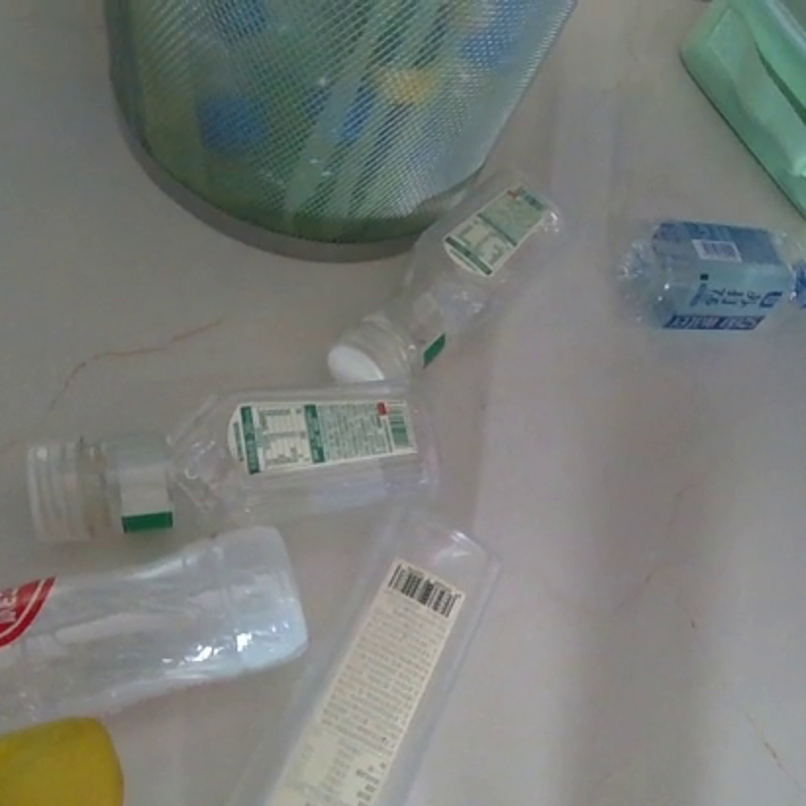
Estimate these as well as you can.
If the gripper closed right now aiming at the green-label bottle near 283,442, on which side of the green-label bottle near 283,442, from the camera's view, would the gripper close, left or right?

Right

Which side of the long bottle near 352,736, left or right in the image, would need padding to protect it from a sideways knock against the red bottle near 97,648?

Left

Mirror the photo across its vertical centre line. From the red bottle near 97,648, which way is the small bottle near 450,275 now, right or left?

Left

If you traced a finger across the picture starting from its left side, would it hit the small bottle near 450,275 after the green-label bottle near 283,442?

Yes

